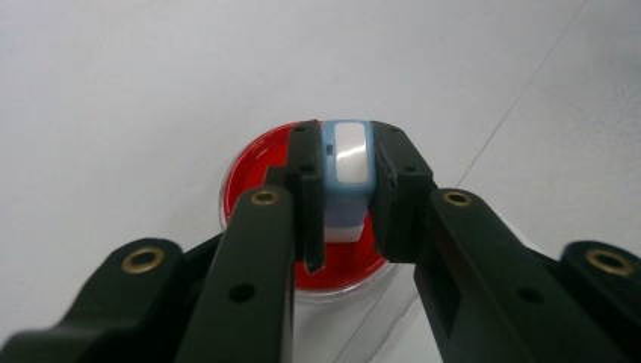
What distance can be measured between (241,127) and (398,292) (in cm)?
10.5

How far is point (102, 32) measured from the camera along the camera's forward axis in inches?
7.23

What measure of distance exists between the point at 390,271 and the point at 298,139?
2.74 inches

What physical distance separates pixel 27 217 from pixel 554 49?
0.305m

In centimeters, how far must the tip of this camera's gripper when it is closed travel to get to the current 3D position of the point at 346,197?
1.4

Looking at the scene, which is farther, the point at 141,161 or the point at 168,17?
the point at 168,17

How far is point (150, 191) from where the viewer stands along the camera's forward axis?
0.142 meters

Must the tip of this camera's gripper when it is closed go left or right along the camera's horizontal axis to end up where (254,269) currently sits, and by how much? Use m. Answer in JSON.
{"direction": "left", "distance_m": 0.016}

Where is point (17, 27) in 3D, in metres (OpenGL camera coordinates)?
(-0.166, 0.084, -0.179)

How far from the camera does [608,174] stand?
0.170 m

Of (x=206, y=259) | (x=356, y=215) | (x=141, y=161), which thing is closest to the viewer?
(x=206, y=259)

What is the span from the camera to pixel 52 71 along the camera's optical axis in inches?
6.59

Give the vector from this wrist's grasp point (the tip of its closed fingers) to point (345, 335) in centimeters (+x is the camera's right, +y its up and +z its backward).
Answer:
(0.5, -6.2, -1.4)

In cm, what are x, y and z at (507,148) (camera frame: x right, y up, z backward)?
(9.8, 1.7, -17.2)

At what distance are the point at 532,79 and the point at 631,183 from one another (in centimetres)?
7.7

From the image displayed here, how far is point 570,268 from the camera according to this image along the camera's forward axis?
0.202 ft

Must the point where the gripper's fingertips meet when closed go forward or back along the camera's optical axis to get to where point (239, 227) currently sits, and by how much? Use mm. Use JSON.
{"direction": "back", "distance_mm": 40}

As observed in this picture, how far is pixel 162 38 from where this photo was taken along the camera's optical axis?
18.6cm

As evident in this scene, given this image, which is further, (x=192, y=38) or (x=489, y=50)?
(x=489, y=50)

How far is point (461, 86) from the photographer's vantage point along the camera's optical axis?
19.1cm

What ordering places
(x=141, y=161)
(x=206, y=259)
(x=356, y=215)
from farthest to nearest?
(x=141, y=161) → (x=356, y=215) → (x=206, y=259)

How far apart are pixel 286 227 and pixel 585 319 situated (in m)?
0.052

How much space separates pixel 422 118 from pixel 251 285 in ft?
0.486

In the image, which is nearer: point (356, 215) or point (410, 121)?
point (356, 215)

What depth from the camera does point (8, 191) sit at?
136 mm

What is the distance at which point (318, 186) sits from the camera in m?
0.084

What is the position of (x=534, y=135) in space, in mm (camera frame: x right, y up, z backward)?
(117, 25, -178)
